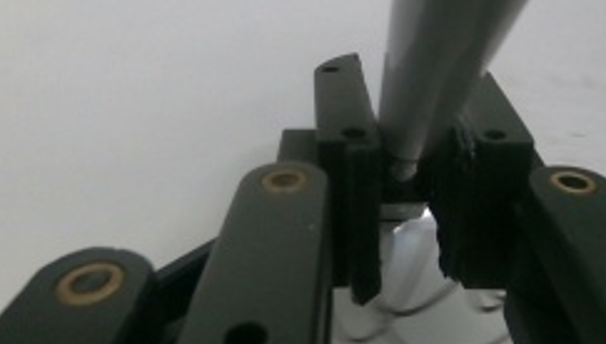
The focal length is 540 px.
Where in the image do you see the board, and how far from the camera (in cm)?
[83,43], 12.4 cm

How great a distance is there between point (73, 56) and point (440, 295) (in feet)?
0.314

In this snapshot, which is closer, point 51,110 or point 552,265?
point 552,265

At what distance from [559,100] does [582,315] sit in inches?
3.85

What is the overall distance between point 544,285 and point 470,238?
0.015m

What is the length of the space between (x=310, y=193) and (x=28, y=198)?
65 millimetres

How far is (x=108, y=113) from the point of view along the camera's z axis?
0.120 metres

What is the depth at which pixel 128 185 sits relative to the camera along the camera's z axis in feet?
0.377

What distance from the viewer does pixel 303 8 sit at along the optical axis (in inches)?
5.40

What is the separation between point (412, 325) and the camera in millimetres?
114

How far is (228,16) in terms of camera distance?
13.3 centimetres

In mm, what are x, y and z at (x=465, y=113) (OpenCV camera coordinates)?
(27, -10, 87)

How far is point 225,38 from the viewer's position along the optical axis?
131mm

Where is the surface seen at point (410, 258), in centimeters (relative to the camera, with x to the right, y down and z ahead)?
(2.4, 1.9, 11.9)

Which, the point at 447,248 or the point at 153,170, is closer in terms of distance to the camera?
the point at 447,248

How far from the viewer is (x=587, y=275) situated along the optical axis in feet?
0.194

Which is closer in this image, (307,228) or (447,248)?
(307,228)

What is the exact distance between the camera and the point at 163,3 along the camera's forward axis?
0.131 m
